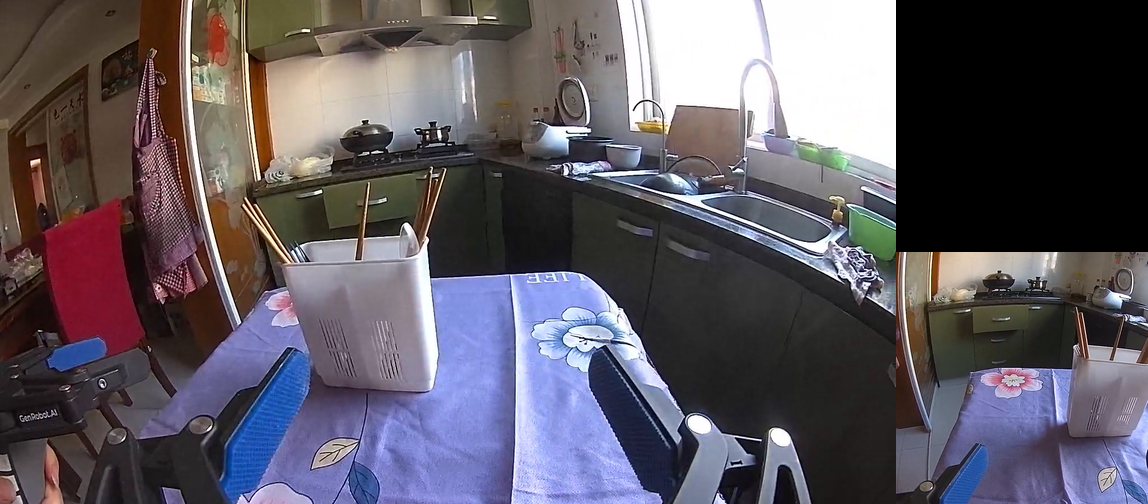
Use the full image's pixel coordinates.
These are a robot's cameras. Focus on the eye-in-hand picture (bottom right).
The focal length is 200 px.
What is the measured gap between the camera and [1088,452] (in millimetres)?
302

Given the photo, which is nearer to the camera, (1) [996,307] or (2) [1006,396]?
(2) [1006,396]

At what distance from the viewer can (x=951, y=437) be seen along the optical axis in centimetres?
34.4

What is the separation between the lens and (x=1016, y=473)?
27.3 centimetres

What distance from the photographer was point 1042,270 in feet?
6.861

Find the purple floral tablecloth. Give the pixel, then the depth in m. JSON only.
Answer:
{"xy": [1037, 438], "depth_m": 0.337}

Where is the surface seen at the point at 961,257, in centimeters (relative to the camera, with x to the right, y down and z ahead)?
(-74.0, -131.0, 178.8)

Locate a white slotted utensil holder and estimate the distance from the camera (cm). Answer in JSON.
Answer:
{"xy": [1113, 397], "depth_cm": 28.2}

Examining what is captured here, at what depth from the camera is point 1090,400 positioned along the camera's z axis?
0.289 meters

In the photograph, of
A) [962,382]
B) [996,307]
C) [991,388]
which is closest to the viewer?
[991,388]

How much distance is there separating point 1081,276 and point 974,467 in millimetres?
2565

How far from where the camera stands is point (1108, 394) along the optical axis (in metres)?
0.281

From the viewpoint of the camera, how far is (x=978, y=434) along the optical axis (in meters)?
0.349

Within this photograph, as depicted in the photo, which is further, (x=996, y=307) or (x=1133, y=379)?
(x=996, y=307)

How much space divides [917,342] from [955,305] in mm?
470

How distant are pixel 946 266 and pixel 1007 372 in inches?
75.31

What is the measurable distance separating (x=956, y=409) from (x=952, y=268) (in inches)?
58.72

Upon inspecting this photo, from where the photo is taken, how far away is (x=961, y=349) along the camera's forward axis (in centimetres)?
174.2

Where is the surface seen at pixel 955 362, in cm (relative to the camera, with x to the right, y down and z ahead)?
(-65.0, -14.9, 179.9)
